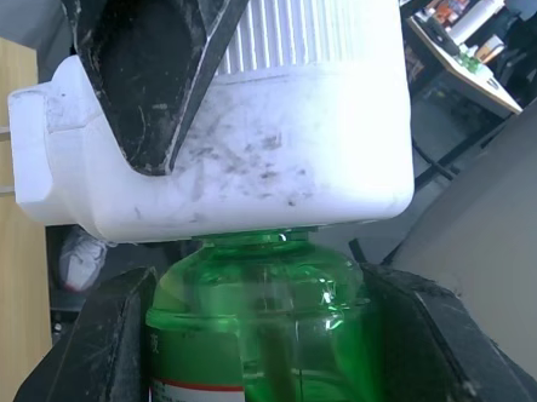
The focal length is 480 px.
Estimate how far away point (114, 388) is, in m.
0.063
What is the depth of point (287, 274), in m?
0.073
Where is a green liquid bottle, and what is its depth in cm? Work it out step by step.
Position in the image: (261, 367)
Endpoints: (150, 370), (373, 347)
Size in the image = sqrt((373 - 150)^2 + (370 - 347)^2) = 224 px
Physical size: about 3.6 cm
Distance = focal length * physical size / size in the image = 480 * 3.6 / 224 = 7.7 cm
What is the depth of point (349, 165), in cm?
7.1
